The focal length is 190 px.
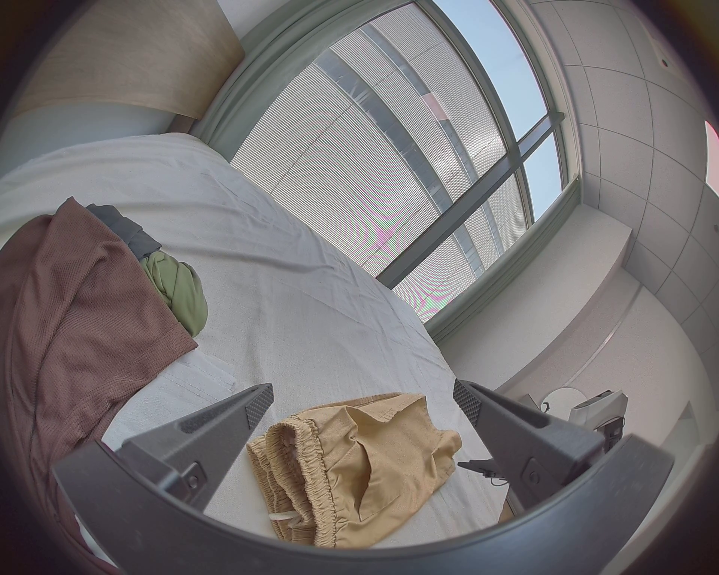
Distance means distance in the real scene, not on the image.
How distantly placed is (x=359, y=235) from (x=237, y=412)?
4.372 feet

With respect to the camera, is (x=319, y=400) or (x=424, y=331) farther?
(x=424, y=331)

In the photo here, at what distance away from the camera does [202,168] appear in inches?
19.68

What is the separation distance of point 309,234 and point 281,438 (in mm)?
901

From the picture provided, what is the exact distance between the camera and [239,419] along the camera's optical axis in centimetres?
6.0

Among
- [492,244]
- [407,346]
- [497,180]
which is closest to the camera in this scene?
[407,346]

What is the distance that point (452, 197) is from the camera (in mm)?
1367

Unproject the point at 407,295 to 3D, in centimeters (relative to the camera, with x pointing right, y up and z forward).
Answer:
(42.4, -7.2, 168.5)

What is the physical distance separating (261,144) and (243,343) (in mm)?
1056

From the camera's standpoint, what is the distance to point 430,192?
129.4cm

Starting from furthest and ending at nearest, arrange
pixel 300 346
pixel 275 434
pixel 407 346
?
pixel 407 346 → pixel 300 346 → pixel 275 434

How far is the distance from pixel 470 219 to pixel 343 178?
1089 mm

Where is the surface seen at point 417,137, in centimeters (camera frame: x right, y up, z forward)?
(37.4, 95.5, 102.2)

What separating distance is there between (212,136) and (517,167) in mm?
2121

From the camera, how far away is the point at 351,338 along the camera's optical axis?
531 mm

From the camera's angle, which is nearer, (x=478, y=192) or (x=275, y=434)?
(x=275, y=434)

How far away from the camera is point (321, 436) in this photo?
0.175 metres

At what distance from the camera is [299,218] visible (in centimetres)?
111.7

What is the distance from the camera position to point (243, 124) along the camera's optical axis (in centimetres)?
66.6

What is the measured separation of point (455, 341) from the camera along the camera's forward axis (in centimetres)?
197.1

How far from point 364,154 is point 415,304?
1.307 m

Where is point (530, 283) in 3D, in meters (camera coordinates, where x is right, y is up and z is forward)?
(1.853, 0.045, 1.690)

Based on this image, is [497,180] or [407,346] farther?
[497,180]
